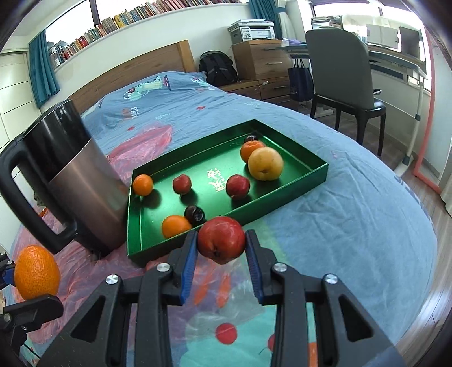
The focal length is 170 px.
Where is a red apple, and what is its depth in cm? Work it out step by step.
Position in the image: (221, 243)
Endpoints: (197, 240), (245, 240)
Apparent size = 245 − 197 = 48 px
Real size ≈ 3.0 cm
Depth = focal length × real size ÷ apparent size = 170 × 3.0 ÷ 48 = 10.6 cm
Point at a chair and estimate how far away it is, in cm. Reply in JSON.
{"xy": [339, 73], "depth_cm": 60.8}
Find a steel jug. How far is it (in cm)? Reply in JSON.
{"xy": [82, 181], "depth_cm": 17.8}
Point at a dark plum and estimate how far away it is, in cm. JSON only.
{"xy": [195, 214], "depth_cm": 22.2}
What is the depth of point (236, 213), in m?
0.199
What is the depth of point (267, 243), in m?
0.184
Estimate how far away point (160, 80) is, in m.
1.100
